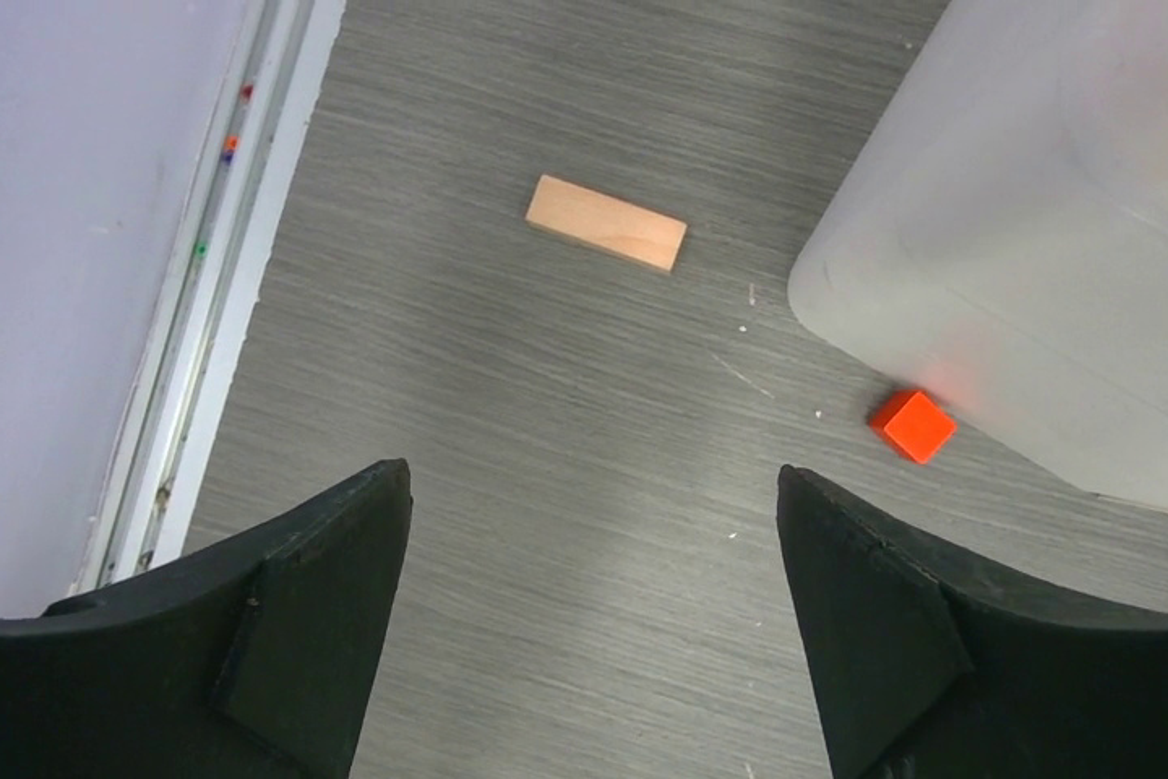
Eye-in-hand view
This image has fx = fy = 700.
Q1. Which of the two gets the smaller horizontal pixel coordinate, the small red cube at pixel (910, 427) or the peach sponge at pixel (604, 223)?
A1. The peach sponge

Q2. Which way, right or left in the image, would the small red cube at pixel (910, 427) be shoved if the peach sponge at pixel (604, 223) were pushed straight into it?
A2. Right

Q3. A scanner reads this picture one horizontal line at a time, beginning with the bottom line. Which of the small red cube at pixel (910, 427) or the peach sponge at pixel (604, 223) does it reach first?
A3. The small red cube

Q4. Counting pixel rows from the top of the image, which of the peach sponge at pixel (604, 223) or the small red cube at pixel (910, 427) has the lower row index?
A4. The peach sponge

